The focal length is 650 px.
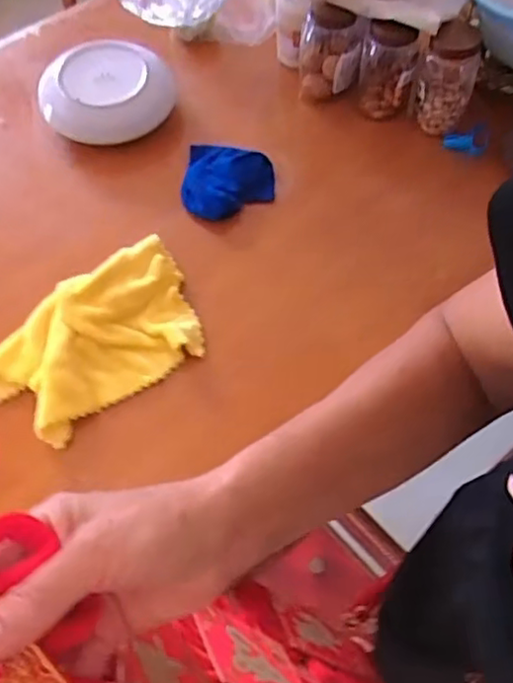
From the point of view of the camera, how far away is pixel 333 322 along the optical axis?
80.2 centimetres

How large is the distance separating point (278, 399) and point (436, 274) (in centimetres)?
25.6

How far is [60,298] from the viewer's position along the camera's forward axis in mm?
774

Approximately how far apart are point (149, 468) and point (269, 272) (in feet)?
0.92

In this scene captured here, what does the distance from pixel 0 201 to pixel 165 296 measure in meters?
0.28

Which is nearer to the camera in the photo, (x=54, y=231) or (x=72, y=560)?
(x=72, y=560)

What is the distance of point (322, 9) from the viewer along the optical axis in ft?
2.73

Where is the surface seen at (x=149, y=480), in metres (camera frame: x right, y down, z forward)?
(-0.120, 0.157, 0.747)

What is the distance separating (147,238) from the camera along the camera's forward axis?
2.669 ft

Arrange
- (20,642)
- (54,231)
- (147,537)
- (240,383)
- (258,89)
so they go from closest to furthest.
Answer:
(20,642)
(147,537)
(240,383)
(54,231)
(258,89)

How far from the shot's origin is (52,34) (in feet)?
3.37

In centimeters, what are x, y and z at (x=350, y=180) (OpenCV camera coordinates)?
(13.0, -22.3, 89.0)

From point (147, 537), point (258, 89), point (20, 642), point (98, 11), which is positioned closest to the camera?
point (20, 642)

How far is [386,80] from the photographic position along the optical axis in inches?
34.95

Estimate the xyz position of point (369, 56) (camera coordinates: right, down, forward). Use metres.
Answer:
(0.156, -0.393, 0.885)

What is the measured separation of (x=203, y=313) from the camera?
799mm

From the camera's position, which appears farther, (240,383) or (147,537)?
(240,383)

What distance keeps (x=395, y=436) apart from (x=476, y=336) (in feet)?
0.25

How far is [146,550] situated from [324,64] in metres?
0.79

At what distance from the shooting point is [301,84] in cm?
92.9

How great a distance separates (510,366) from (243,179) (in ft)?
1.87

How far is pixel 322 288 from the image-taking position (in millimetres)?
821

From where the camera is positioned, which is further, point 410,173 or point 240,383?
point 410,173
